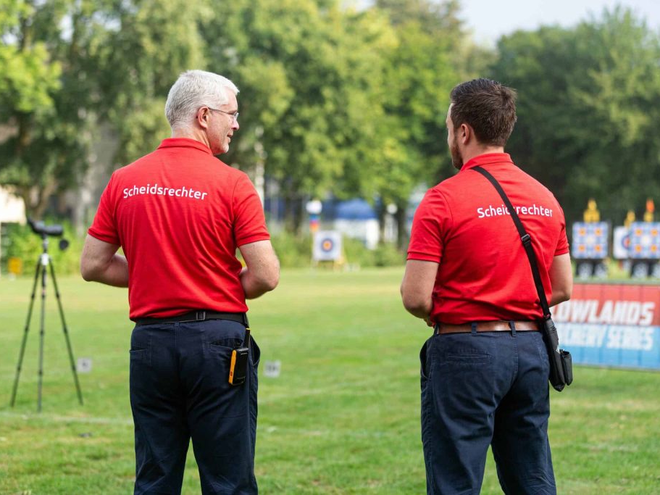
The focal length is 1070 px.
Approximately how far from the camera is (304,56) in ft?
180

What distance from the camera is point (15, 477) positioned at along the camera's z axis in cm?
711

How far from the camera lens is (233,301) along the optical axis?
4.27 meters

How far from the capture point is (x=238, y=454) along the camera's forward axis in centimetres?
426

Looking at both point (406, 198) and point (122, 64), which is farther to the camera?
point (406, 198)

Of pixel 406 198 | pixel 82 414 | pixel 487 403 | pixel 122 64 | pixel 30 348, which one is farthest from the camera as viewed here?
pixel 406 198

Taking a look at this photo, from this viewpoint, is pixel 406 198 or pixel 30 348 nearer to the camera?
pixel 30 348

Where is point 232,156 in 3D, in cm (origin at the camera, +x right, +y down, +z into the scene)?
(-497, -460, 5429)

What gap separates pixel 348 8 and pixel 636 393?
52.6 meters

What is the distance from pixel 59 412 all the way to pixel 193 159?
613cm

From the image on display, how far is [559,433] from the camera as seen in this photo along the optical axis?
8831mm

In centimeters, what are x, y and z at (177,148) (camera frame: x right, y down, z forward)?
(-62, -40, 434)

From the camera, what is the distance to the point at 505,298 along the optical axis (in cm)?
417

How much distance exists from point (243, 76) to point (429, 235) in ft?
157

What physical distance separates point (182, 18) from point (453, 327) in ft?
136

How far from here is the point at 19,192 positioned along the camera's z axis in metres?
45.2

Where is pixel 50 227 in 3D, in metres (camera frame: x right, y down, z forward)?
(-2.42, -0.17, 9.26)

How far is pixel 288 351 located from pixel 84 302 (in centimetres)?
1138

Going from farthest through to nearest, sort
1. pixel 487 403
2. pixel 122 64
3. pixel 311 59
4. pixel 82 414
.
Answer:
1. pixel 311 59
2. pixel 122 64
3. pixel 82 414
4. pixel 487 403

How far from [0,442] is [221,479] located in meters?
4.62

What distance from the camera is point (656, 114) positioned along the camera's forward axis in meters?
63.5

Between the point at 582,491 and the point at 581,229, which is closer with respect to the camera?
the point at 582,491

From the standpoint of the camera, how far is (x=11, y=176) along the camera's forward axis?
43.8 metres
